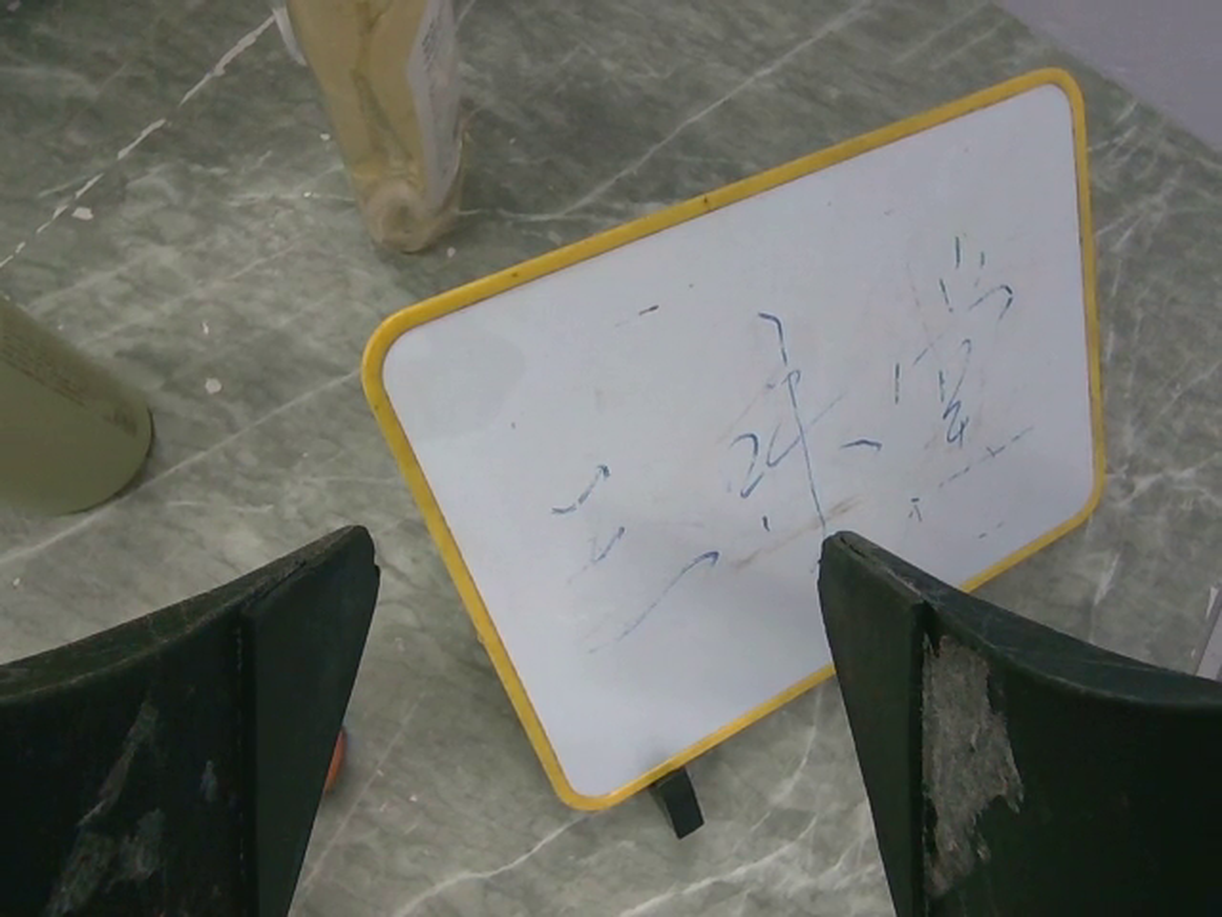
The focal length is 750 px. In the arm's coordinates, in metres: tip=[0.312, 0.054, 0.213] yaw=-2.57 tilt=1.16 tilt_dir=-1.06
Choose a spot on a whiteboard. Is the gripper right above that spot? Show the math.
Whiteboard: pixel (634, 425)
Going straight down, the gripper lands at: (571, 592)
Offset right in the image ≈ 0.020 m
Offset up in the image ≈ 0.056 m
Image right, in the arm's axes = (cos(yaw), sin(yaw)) = (cos(-2.57), sin(-2.57)) = (-0.841, -0.541)
Image up, in the arm's axes = (-sin(yaw), cos(yaw)) = (0.541, -0.841)
Move = offset right · image right + offset up · image up = 0.020 · (-0.841, -0.541) + 0.056 · (0.541, -0.841) = (0.013, -0.058) m
New position = tip + move = (0.312, 0.054) + (0.013, -0.058) = (0.325, -0.004) m
Length of the move = √(0.013² + (-0.058)²) = 0.059 m
Lined up (within 0.02 m)? 0.059 ≥ 0.02, so no
